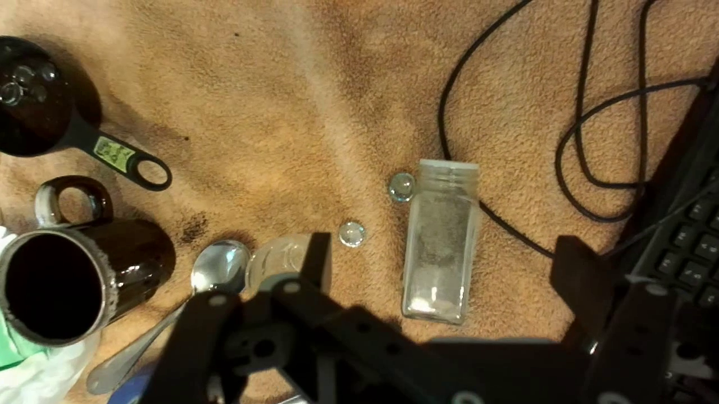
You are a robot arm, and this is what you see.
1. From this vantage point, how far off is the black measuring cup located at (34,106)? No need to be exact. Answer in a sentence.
The estimated depth of the black measuring cup located at (34,106) from the camera is 32 centimetres.
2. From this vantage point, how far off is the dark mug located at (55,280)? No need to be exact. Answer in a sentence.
The estimated depth of the dark mug located at (55,280) from the camera is 27 centimetres.
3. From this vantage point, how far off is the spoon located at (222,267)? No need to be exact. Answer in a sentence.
The estimated depth of the spoon located at (222,267) from the camera is 31 centimetres.
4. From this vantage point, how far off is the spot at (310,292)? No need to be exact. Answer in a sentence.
The estimated depth of the spot at (310,292) from the camera is 11 centimetres.
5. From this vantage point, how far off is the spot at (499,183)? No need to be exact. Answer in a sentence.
The estimated depth of the spot at (499,183) from the camera is 29 centimetres.
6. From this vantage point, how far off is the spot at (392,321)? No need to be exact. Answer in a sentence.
The estimated depth of the spot at (392,321) from the camera is 32 centimetres.
